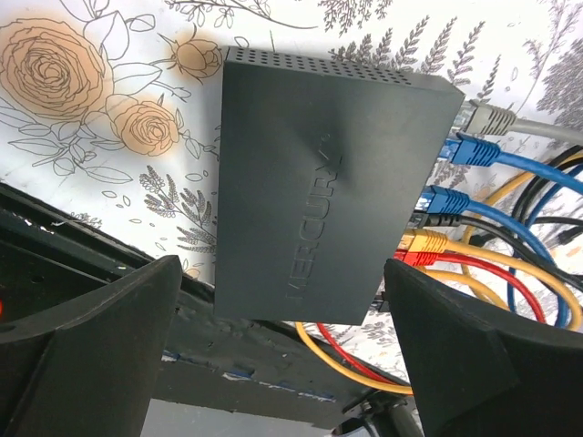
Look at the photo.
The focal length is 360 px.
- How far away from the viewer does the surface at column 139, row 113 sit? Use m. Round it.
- 0.16m from the camera.
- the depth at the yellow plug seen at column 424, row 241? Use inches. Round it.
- I'd estimate 8in.
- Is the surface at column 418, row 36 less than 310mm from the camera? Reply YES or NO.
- YES.
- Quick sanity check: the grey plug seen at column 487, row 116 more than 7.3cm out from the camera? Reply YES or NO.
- YES.
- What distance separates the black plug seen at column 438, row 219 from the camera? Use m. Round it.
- Looks like 0.20m.
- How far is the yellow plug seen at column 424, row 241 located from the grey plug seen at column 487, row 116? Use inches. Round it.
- roughly 3in
